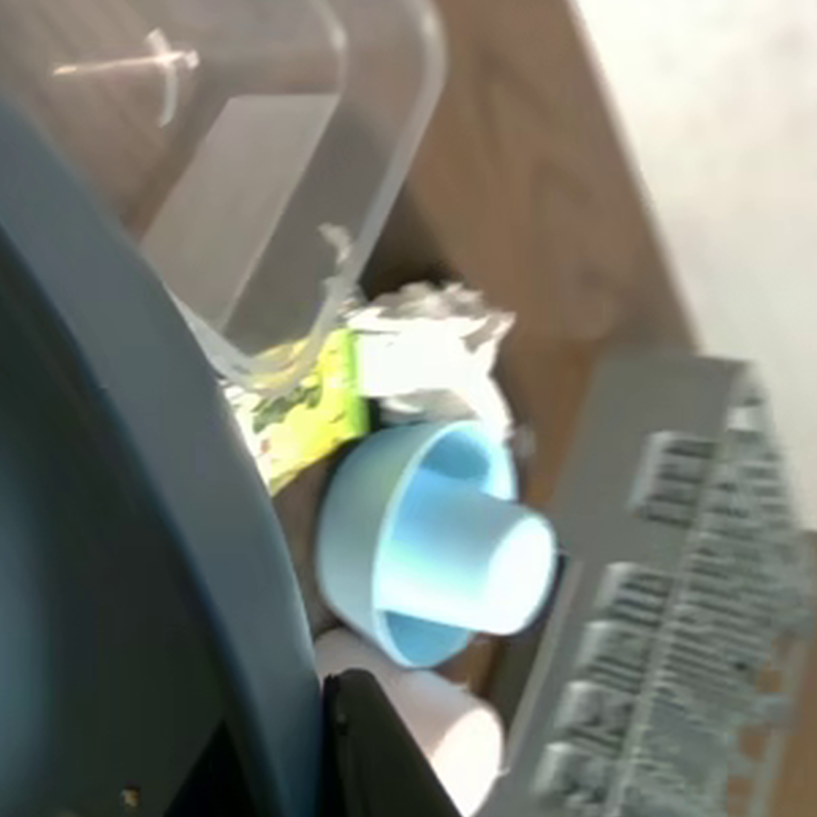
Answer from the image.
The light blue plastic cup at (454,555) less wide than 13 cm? yep
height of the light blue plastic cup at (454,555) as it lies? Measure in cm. approx. 8.9 cm
